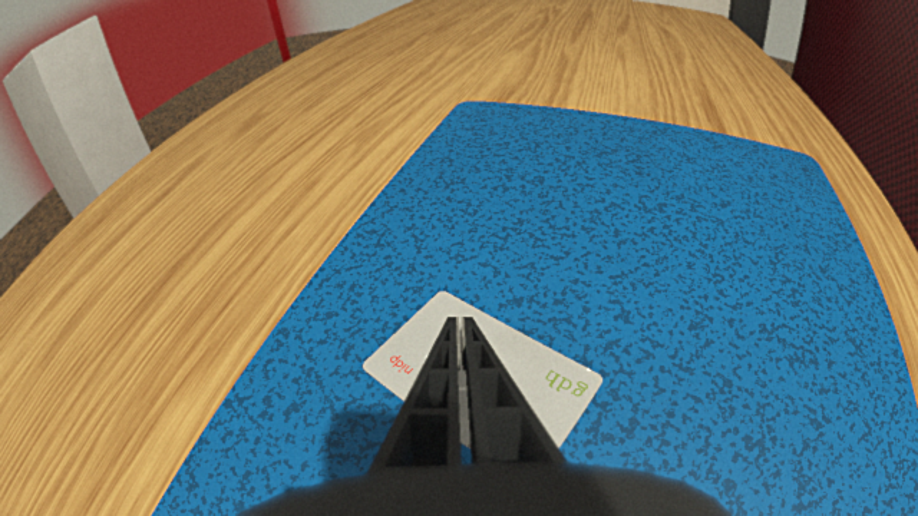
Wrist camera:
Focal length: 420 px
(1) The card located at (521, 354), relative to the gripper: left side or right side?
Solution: right
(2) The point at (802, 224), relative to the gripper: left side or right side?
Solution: right
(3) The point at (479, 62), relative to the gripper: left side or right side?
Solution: right
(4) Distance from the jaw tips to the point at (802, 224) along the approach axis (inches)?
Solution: around 2.0 inches
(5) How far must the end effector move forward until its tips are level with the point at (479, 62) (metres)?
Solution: around 0.337 metres
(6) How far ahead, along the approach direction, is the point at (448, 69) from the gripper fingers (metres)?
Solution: around 0.324 metres
